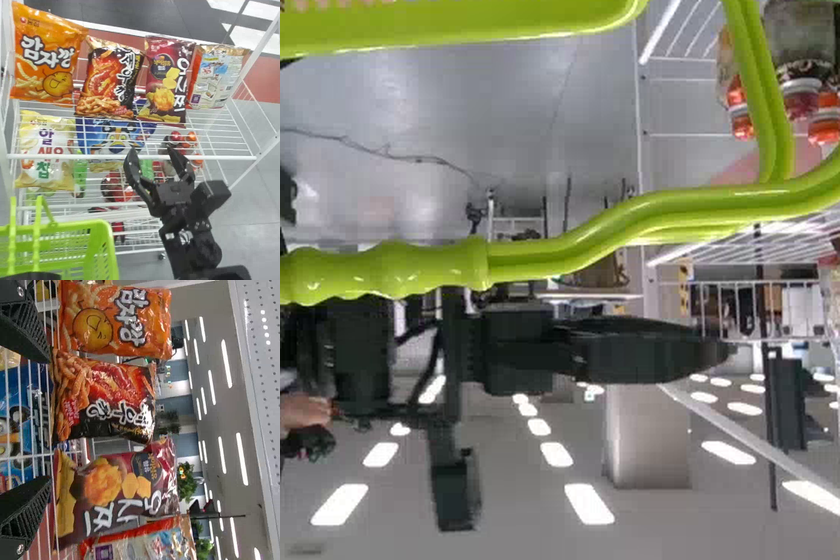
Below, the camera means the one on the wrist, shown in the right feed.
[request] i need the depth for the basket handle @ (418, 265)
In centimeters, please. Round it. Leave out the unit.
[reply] 15
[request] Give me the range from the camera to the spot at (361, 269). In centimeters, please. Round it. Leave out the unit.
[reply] 14
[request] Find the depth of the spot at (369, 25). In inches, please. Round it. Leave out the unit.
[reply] 12
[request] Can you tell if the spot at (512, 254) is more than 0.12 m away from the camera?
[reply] Yes.
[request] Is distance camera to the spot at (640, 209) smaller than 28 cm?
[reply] Yes.
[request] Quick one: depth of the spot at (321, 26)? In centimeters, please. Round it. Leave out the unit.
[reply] 30
